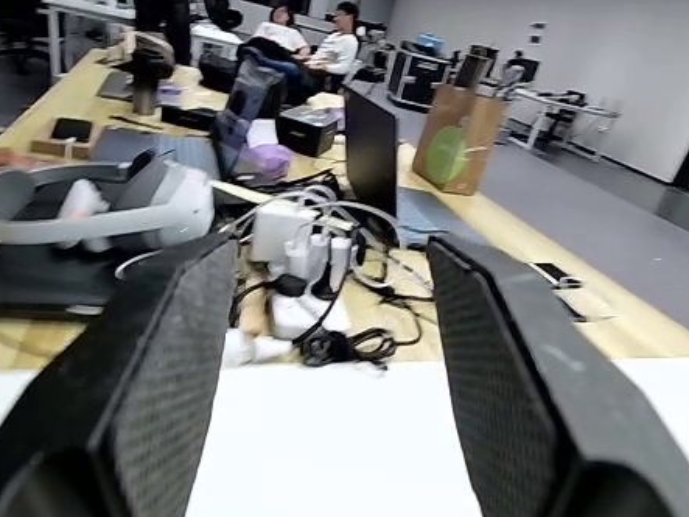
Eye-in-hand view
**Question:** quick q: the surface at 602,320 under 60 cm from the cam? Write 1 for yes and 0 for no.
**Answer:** 0

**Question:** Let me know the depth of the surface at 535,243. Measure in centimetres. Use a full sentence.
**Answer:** Relative to the camera, the surface at 535,243 sits at a depth of 110.8 cm.

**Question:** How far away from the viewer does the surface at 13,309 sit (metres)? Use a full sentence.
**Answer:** The distance from the camera to the surface at 13,309 is 0.473 m.

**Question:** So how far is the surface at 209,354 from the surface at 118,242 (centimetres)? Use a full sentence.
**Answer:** A straight line from the surface at 209,354 to the surface at 118,242 would be 54.6 cm long.

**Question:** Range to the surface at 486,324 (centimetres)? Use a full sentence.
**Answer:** In camera coordinates, the surface at 486,324 has a depth of 7.2 cm.

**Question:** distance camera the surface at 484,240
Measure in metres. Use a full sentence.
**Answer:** From the lens, the surface at 484,240 is about 1.036 m away.

